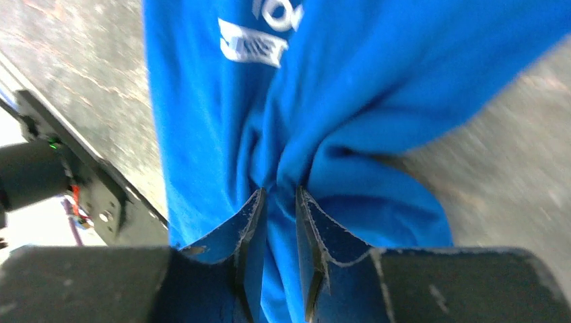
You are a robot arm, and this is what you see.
Question: what is distance of point (250, 38) to the camera
Measure in inches.
Answer: 5.5 in

Question: Estimate how far from the lens point (215, 213) is. Measure in inches.
Answer: 8.1 in

Question: camera to point (276, 81) distance pls
Measure in inches.
Answer: 5.6 in

Question: point (326, 110) further than 8 in from cam
Answer: no

Question: what is distance of point (402, 68) to the camera
Measure in inches.
Answer: 4.4 in

Question: From where this photo was taken, how far away is point (96, 87)? Measure in inches.
Answer: 9.8 in

Question: What is the distance between the camera and point (291, 247)? Measure in inches.
Answer: 6.5 in

Question: Straight-line distance, point (96, 87) to point (276, 81)? Measure in inches.
Answer: 7.5 in

